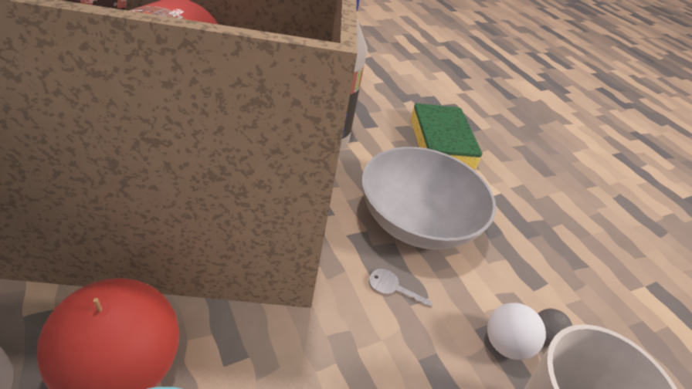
- State how much farther from the camera the sponge near x=446, y=132 is than the spot at x=229, y=289. Measure in cm.
- Around 19.3 cm
- Identify whichever of the bowl near x=427, y=197 and the ball near x=516, y=331 lies farther from the camera.
- The bowl
- Tell me the distance from the viewpoint to the key near x=391, y=285. Measure in cm.
- Around 38.0 cm
- What is the distance between the camera and the spot at x=504, y=205 in cm?
- Around 48.8 cm
- How far away does the spot at x=208, y=334 sit from the point where this was shot in cm?
- Around 32.6 cm
